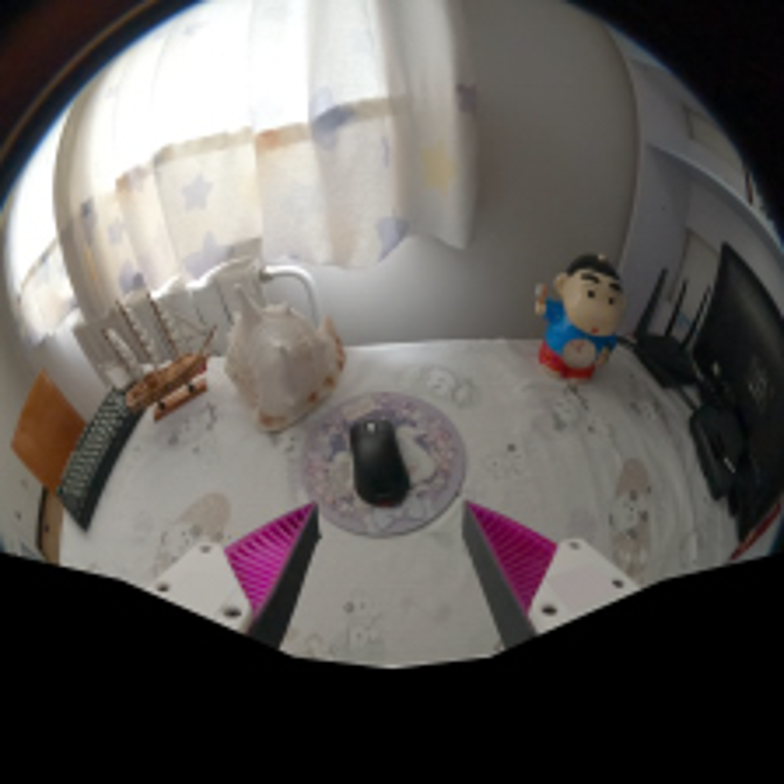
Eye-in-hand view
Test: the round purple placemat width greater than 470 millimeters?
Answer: no
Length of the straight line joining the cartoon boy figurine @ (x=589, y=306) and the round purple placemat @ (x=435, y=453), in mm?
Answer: 316 millimeters
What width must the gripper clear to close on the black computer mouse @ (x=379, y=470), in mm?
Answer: 60 millimeters
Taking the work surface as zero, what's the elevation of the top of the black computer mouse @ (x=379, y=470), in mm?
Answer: 36 millimeters
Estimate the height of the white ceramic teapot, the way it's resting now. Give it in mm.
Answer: 142 millimeters
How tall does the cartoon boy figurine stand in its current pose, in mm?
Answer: 212 millimeters
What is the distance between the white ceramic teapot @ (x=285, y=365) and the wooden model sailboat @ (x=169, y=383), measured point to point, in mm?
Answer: 242 millimeters
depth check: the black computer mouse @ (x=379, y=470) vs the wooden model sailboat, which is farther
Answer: the wooden model sailboat
